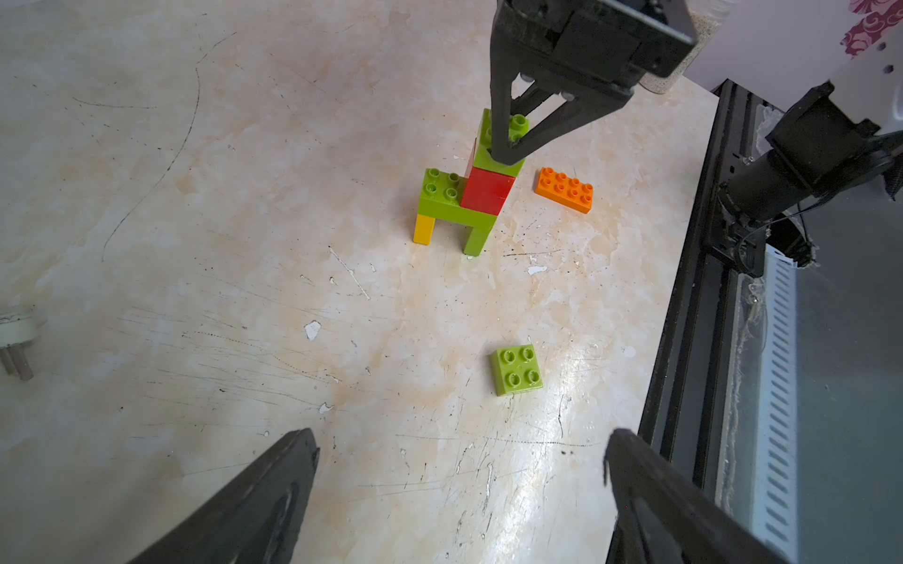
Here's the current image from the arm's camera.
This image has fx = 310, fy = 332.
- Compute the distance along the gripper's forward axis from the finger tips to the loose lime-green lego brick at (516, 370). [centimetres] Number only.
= 12.0
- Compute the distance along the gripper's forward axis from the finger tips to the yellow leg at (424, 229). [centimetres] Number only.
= 19.9
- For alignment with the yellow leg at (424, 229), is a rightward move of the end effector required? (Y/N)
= N
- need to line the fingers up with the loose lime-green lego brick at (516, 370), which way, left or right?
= right
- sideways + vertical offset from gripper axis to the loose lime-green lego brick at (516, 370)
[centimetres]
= right: 4.7 and down: 8.5
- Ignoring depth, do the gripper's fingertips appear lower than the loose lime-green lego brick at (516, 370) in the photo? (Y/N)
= Y
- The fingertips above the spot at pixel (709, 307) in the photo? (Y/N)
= N
